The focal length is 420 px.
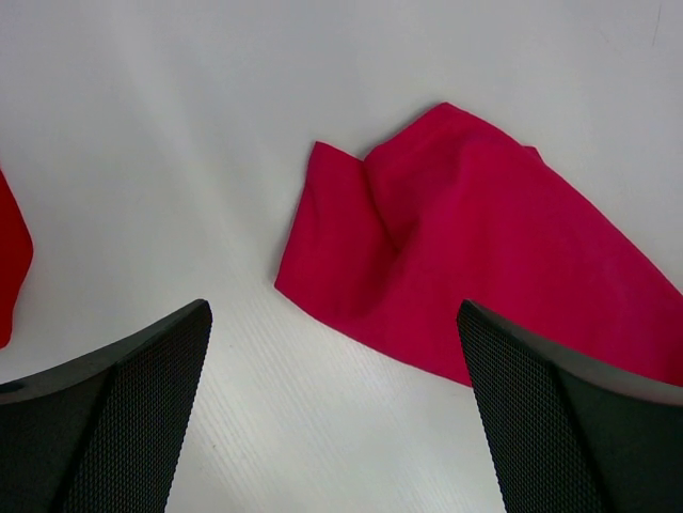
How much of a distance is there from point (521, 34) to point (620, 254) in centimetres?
22.0

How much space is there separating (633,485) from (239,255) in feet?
0.951

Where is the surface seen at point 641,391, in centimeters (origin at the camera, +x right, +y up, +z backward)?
(5.1, -2.3, -7.1)

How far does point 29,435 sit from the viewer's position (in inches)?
2.46

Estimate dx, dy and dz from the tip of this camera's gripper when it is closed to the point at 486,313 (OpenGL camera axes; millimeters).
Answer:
(47, 2, 22)

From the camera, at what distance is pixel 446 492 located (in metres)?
0.390

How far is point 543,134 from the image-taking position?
37.5 cm

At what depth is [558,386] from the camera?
83 mm

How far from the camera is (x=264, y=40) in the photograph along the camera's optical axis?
0.313m

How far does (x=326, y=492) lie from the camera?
36.1cm

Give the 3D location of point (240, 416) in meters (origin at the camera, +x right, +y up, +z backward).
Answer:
(-0.082, -0.127, -0.336)

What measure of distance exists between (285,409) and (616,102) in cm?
41.1

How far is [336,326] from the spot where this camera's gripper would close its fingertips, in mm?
191

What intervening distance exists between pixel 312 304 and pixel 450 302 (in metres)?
0.117

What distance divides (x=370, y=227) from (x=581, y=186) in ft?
0.700

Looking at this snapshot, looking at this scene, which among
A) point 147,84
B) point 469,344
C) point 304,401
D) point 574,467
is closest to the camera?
point 574,467

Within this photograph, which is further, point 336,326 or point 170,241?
point 336,326

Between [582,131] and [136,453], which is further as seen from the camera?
[582,131]

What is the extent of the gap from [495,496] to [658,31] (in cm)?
47.2

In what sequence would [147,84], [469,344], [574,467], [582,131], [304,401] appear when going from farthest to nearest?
[582,131], [304,401], [147,84], [469,344], [574,467]

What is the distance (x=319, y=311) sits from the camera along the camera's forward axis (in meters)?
0.333

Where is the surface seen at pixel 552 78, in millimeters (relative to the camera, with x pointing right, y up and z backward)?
(188, 161, -371)

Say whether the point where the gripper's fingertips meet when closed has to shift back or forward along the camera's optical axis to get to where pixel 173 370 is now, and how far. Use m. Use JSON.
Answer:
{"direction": "back", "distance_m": 0.034}

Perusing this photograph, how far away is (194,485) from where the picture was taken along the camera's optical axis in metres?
0.333

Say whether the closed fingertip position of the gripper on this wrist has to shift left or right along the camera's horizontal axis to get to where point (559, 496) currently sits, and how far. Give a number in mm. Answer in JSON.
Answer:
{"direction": "right", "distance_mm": 47}

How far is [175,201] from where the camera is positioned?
30.9 centimetres

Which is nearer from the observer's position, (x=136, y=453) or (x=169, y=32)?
(x=136, y=453)
